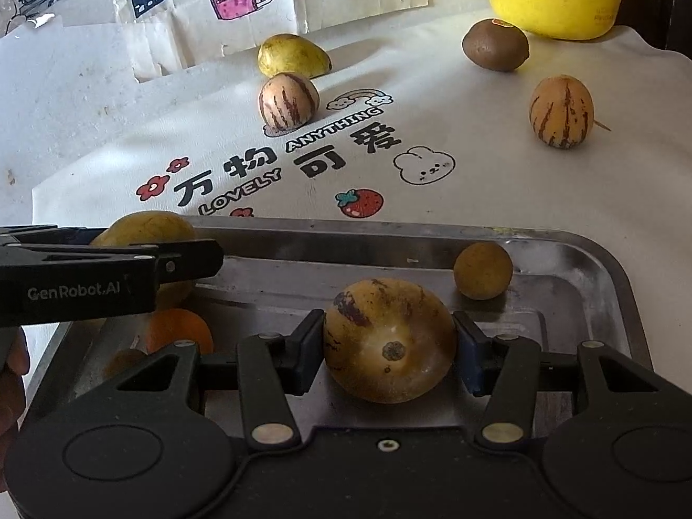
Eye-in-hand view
the small round yellow fruit at column 482, row 270 real width (cm):
2.8
the orange at column 180, row 329 depth estimate (cm):
15.6
